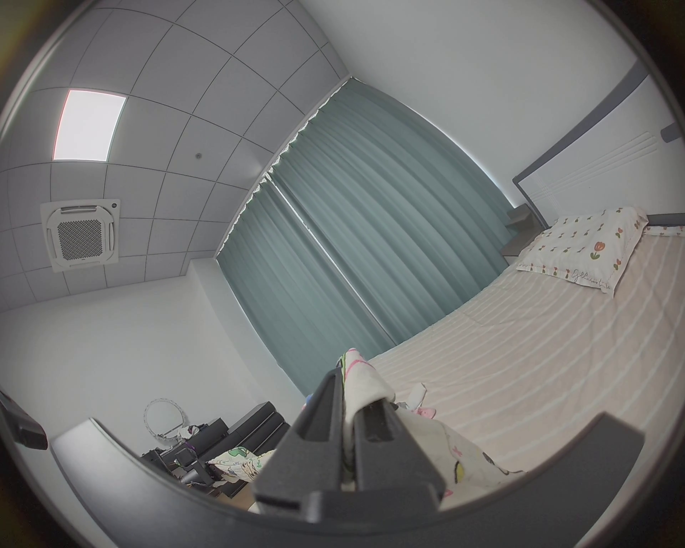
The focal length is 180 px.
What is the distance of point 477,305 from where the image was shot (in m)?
1.010

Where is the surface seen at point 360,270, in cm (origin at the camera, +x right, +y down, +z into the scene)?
(18.0, -3.5, 179.7)

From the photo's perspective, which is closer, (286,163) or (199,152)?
(199,152)

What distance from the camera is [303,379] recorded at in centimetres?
231.0

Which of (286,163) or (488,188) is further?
(286,163)

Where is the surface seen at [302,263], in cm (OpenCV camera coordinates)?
(-45.0, -11.7, 206.8)

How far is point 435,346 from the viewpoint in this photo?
1010 millimetres

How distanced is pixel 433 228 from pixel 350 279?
0.919 metres

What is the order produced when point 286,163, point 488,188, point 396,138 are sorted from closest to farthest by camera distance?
point 488,188
point 396,138
point 286,163

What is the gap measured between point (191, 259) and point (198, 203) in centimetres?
107.0

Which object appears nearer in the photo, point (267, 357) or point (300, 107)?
point (300, 107)

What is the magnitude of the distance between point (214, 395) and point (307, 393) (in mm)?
1271

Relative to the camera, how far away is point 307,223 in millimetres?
1973

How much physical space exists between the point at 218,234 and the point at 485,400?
10.773 feet

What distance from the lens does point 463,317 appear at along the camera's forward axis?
1034mm

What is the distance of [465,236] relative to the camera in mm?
1385

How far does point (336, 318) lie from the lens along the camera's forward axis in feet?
6.470

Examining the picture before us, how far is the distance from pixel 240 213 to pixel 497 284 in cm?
303.9

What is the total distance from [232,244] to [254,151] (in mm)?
1434

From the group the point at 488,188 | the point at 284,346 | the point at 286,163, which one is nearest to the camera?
the point at 488,188

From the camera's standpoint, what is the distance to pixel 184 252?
2.215 meters

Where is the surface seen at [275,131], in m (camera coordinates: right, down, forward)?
(-0.761, -1.643, 1.725)

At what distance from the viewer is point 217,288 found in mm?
2510
